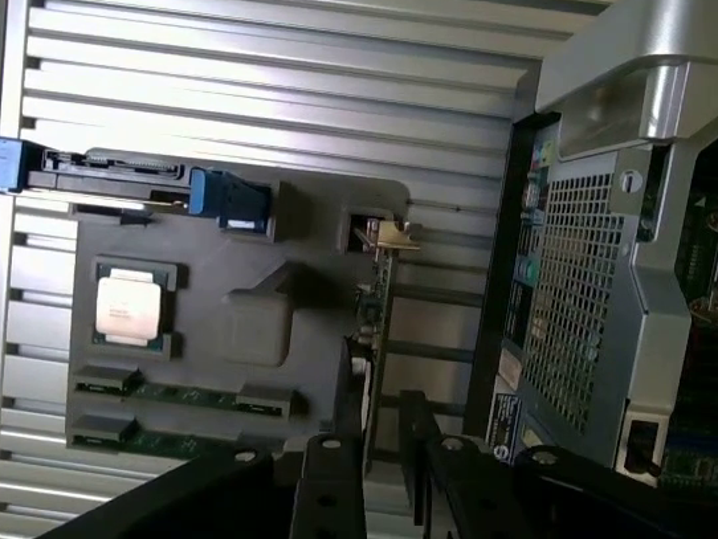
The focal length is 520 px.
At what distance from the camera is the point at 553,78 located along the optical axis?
0.269 metres

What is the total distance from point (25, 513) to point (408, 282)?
1.090ft

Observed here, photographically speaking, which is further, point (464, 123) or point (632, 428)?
point (464, 123)

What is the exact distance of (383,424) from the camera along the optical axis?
0.369 m

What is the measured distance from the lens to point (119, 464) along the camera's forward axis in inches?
14.62

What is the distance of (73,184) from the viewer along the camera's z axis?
7.61 inches

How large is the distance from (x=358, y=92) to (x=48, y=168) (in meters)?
0.208

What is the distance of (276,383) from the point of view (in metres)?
0.357

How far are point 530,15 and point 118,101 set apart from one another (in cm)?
27.9

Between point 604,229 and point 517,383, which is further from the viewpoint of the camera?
point 517,383

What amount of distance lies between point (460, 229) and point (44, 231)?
287mm

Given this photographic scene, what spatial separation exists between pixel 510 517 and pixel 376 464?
12.11 inches

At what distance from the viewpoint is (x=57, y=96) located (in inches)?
13.56

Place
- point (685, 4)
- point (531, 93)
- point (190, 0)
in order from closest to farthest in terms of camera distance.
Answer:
point (685, 4) → point (531, 93) → point (190, 0)

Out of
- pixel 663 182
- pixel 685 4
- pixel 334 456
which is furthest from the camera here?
pixel 663 182

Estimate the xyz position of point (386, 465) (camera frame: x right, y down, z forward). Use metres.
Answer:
(0.019, 0.139, 0.372)

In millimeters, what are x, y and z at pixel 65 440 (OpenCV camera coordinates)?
(-214, 125, 371)

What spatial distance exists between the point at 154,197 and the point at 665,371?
0.198m

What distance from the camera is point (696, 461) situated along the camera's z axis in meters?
0.351

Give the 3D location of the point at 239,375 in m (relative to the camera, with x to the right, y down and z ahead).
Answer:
(-0.083, 0.073, 0.357)

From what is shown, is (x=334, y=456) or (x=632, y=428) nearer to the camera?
(x=334, y=456)

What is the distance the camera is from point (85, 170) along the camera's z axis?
7.64 inches

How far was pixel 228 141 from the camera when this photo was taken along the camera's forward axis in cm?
34.8
